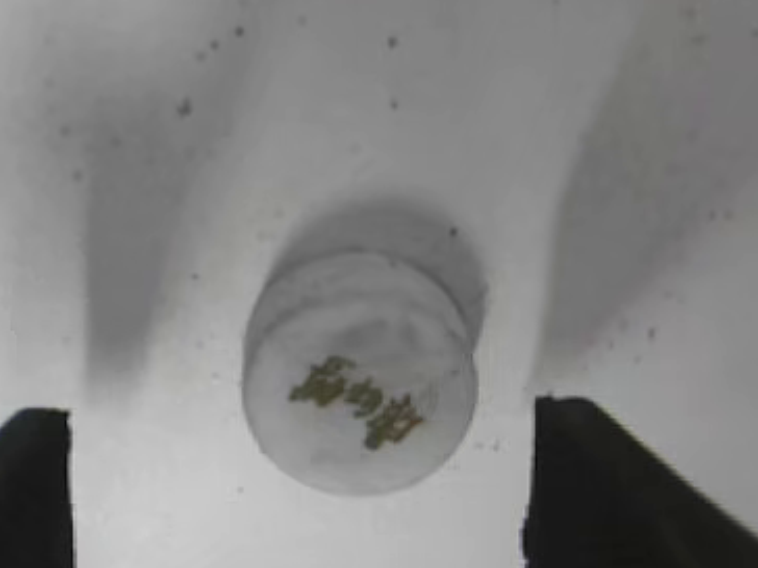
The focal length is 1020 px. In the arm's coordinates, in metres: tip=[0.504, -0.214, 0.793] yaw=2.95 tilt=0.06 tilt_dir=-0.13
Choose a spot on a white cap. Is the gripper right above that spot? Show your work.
White cap: at (363, 369)
Where the gripper would land: (307, 441)
Offset right in the image ~ 0.006 m
Offset up in the image ~ 0.010 m
Image right, in the arm's axes = (cos(yaw), sin(yaw)) = (cos(2.95), sin(2.95)) = (-0.982, 0.190)
Image up, in the arm's axes = (-sin(yaw), cos(yaw)) = (-0.190, -0.982)
Move = offset right * image right + offset up * image up = 0.006 * (-0.982, 0.190) + 0.010 * (-0.190, -0.982) = (-0.008, -0.009) m
Goal = tip + move = (0.504, -0.214) + (-0.008, -0.009) = (0.496, -0.223) m
Length of the move = sqrt((-0.008)**2 + (-0.009)**2) = 0.012 m
Lined up (within 0.02 m)? 0.012 < 0.02, so yes
